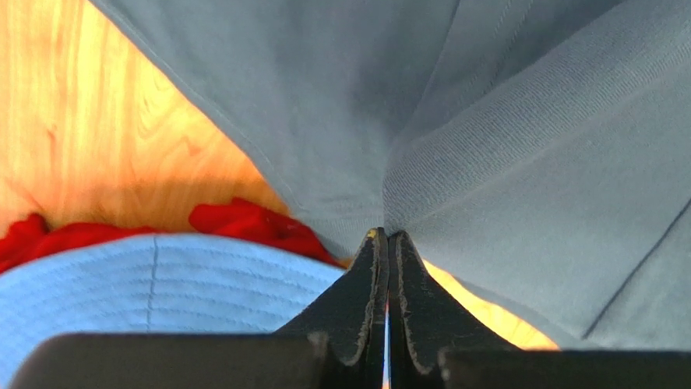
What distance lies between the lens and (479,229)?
0.190m

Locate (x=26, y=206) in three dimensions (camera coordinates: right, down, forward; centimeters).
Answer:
(-19.3, 0.7, 32.4)

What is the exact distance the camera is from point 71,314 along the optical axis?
0.251m

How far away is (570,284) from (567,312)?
0.016m

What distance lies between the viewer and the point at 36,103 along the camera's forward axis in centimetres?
27.2

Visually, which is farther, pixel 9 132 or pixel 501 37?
pixel 9 132

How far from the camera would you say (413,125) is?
0.198 meters

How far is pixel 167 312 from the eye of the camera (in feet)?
0.756

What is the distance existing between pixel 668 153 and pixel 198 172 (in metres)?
0.208

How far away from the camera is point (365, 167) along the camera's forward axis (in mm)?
216

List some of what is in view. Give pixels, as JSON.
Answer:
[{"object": "cloth", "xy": [396, 175]}]

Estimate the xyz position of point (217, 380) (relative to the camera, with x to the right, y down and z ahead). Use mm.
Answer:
(-8, 11, 32)

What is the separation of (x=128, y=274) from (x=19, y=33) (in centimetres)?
12.5

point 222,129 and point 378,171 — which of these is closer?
point 378,171

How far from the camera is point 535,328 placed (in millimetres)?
238

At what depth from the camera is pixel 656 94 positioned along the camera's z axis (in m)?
0.155

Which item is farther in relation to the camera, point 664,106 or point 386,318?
point 664,106

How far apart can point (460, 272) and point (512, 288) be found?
0.025m
